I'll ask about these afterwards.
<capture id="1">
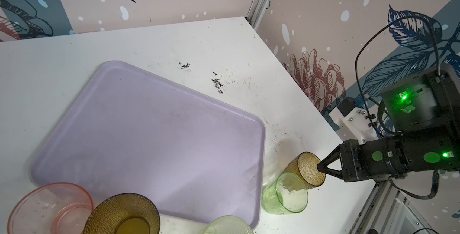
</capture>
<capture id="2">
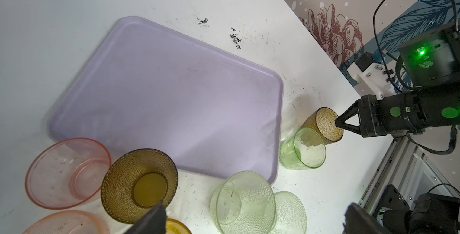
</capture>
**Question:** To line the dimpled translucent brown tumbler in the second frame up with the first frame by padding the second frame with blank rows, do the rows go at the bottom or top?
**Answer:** top

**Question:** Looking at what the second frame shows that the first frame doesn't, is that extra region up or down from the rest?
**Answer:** down

